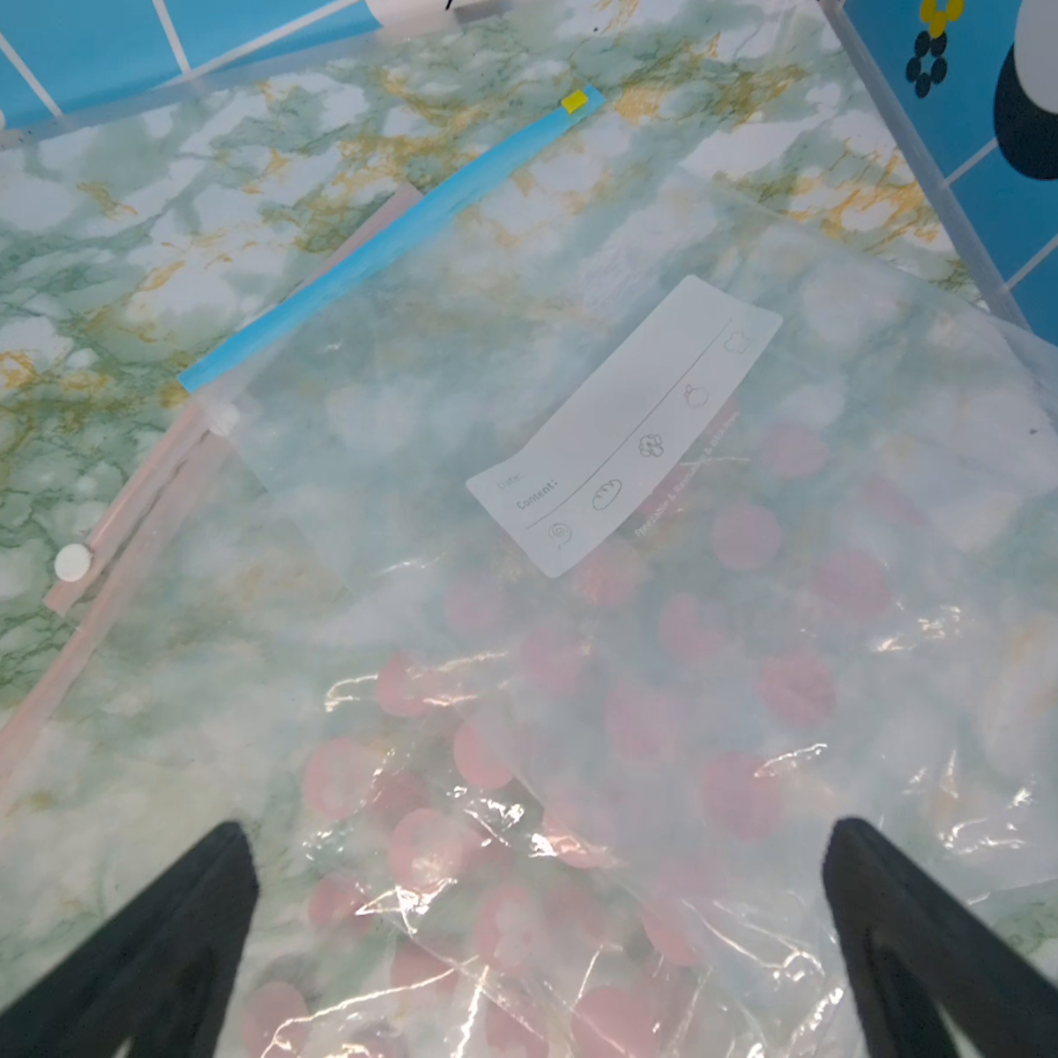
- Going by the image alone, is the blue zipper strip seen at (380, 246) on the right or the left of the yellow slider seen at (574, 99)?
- Left.
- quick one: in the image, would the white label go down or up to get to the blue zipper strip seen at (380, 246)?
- Up.
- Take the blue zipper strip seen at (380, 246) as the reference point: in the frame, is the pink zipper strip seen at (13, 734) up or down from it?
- Down.
